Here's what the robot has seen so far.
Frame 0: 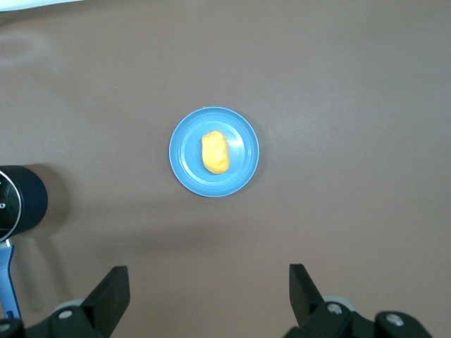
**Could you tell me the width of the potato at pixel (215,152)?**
5.4 centimetres

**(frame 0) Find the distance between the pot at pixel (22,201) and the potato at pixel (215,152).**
41.2 centimetres

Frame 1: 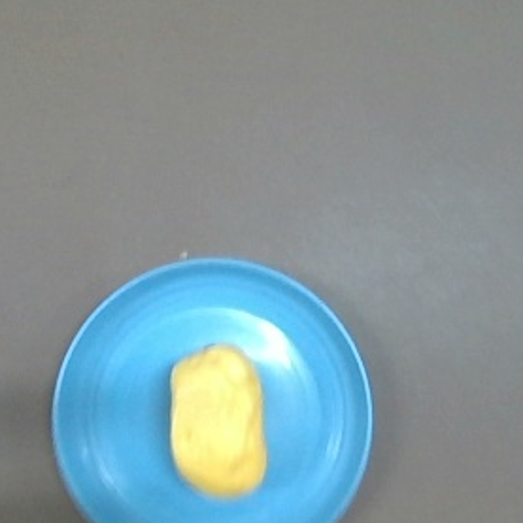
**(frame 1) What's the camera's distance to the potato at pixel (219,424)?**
43.2 centimetres

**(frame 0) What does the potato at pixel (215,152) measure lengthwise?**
9.2 centimetres

